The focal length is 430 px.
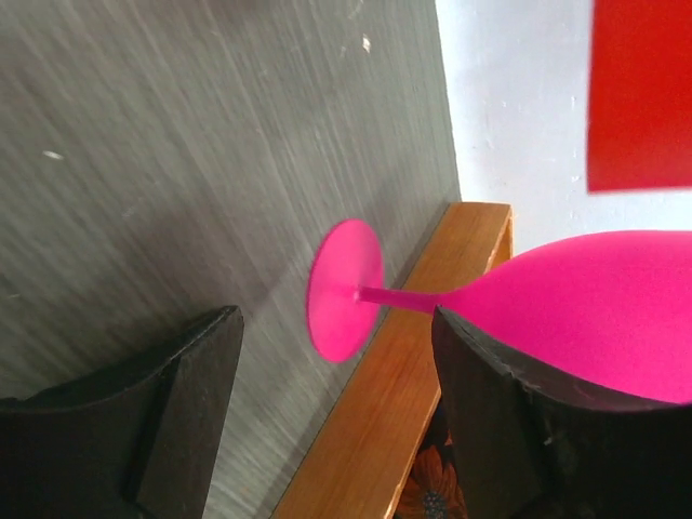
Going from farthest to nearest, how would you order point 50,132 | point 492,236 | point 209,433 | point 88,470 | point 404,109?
point 492,236
point 404,109
point 209,433
point 50,132
point 88,470

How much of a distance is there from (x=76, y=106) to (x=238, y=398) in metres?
0.109

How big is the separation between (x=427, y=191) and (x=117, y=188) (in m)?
0.232

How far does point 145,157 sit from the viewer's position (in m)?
0.117

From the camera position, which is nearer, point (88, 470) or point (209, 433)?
point (88, 470)

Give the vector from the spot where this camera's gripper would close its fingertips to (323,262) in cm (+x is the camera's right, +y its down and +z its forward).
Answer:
(-0.6, -1.9, 5.1)

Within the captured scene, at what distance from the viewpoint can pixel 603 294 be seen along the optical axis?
146 mm

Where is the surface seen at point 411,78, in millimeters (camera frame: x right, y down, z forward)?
(44, -115, 262)

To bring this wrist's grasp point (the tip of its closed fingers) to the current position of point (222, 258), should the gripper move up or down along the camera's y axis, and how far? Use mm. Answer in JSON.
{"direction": "up", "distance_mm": 20}

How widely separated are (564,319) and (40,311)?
0.157 metres

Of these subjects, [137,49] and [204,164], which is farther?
[204,164]

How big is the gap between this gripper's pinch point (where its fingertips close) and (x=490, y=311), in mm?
64

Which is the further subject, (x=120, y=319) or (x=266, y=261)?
(x=266, y=261)

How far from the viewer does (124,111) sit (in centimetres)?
11.1

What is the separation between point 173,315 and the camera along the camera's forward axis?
131 mm

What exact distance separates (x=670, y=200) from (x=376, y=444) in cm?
30.6

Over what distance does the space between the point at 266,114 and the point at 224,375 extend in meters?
0.094

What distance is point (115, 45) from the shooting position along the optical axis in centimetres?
10.7

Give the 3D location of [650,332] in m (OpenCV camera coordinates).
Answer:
(0.099, 0.022, 0.133)

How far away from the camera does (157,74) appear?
11.7cm

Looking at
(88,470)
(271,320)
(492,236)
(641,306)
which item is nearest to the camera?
(88,470)

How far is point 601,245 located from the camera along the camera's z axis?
0.163m

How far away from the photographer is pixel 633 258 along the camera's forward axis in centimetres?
15.0

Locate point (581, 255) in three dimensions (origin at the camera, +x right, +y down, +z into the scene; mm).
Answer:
(92, -3, 161)

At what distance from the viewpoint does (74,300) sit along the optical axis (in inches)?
4.14

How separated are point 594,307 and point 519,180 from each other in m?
0.258

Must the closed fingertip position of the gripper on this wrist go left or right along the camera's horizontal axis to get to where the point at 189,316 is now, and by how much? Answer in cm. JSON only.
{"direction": "left", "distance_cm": 4.6}
